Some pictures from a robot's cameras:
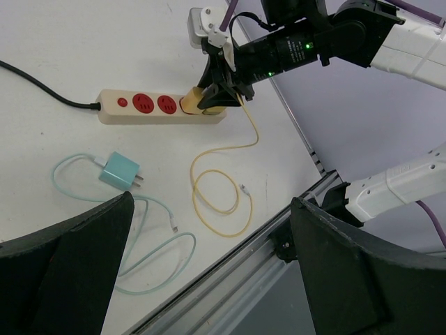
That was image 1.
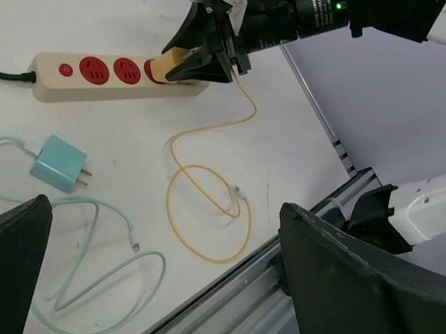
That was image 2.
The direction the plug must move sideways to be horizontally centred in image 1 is right.
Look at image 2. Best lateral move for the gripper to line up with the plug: left.
